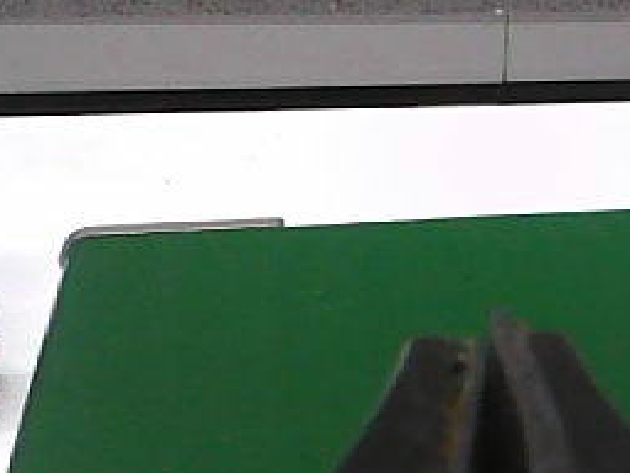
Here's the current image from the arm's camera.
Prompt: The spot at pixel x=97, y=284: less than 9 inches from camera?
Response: no

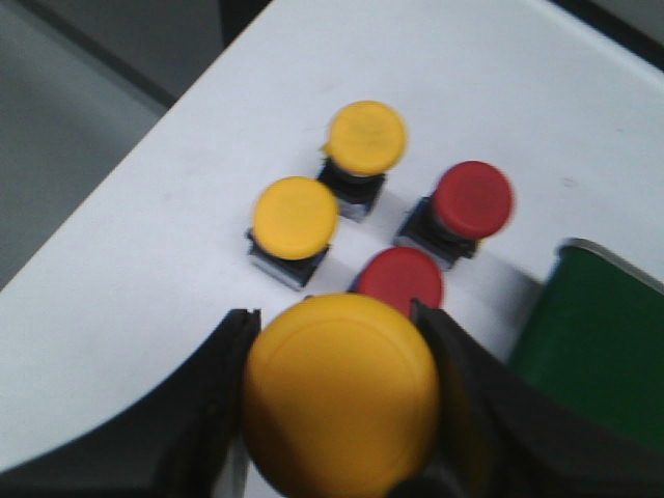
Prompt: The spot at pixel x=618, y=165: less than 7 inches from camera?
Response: no

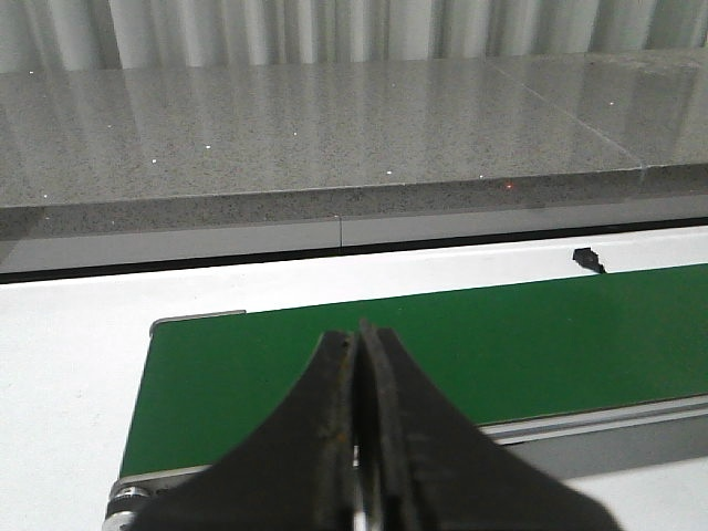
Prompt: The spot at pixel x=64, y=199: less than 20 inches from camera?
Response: no

